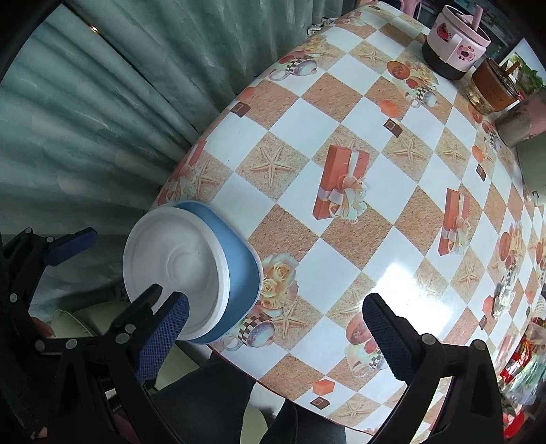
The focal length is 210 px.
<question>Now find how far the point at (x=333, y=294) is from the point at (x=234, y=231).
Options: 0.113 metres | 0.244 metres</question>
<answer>0.113 metres</answer>
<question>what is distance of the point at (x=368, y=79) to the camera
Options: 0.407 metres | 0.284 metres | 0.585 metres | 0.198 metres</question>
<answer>0.198 metres</answer>
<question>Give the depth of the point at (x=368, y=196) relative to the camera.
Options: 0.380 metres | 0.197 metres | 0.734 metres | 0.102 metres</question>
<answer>0.197 metres</answer>
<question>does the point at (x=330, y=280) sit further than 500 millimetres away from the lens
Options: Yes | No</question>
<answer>No</answer>
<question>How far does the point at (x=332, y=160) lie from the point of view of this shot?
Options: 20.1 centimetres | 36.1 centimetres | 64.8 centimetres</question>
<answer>20.1 centimetres</answer>
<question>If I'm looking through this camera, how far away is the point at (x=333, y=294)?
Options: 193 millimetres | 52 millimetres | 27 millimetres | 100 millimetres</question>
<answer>193 millimetres</answer>
